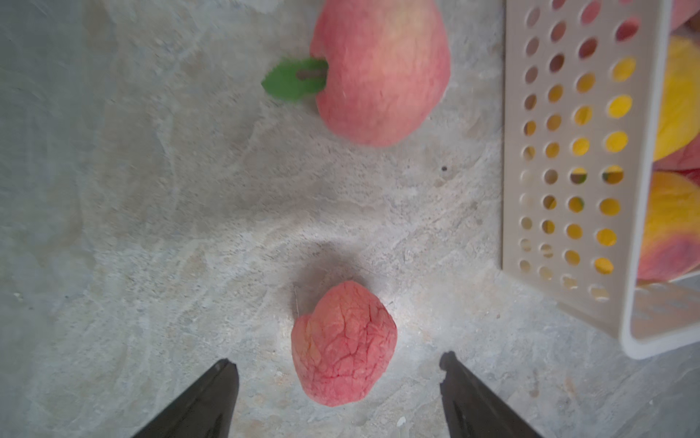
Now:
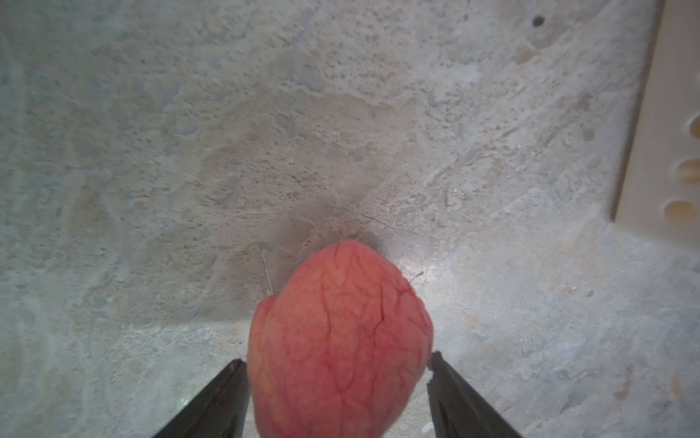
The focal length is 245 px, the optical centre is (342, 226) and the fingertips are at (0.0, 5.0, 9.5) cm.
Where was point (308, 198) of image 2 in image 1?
[324, 255]
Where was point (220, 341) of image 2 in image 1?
[260, 349]
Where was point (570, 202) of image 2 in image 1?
[476, 259]
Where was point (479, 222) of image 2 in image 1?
[424, 270]
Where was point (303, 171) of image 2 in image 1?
[323, 240]
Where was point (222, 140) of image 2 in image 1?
[279, 224]
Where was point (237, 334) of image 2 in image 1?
[272, 344]
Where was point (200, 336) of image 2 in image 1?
[248, 346]
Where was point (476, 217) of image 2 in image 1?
[422, 267]
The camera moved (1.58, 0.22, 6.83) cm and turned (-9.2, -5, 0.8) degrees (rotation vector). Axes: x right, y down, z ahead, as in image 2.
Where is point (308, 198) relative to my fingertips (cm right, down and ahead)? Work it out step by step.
In image 1: (324, 255)
Lens distortion: small
Without the rotation = (324, 255) rotated by (9.2, 5, -0.8) degrees = (346, 216)
Parallax in x = 346 − 308 = 38 px
Pixels from centre = 346 − 342 = 4 px
Depth = (focal length × move right − pixels from centre × move ahead) ÷ parallax = (245 × 1.58 − 4 × 6.83) ÷ 38 = (387.1 − 27.32) ÷ 38 = 359.78 ÷ 38 = 9.5 cm
Right of the camera = (x − centre x) × depth ÷ focal length = (308 − 342) × 9.5 ÷ 245 = -1.3 cm
Down from the camera = (y − centre y) × depth ÷ focal length = (198 − 226) × 9.5 ÷ 245 = -1.1 cm
Offset = (right, down, depth) − fingertips = (-1.3, -1.1, 9.5) − (0.0, 5.0, 9.5) = (-1.3, -6.1, 0.0) cm
Between the fingers? no
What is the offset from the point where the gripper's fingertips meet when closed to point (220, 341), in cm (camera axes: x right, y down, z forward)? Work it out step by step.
In image 1: (260, 349)
Lens distortion: small
Without the rotation = (260, 349) rotated by (9.2, 5, -0.8) degrees = (289, 302)
Parallax in x = 289 − 220 = 69 px
Pixels from centre = 289 − 342 = -53 px
Depth = (focal length × move right − pixels from centre × move ahead) ÷ parallax = (245 × 1.58 − (-53) × 6.83) ÷ 69 = (387.1 − (-361.99)) ÷ 69 = 749.09 ÷ 69 = 10.9 cm
Right of the camera ≈ -5.4 cm
Down from the camera ≈ 4.7 cm
Offset = (right, down, depth) − fingertips = (-5.4, 4.7, 10.9) − (0.0, 5.0, 9.5) = (-5.4, -0.3, 1.4) cm
Between the fingers? no
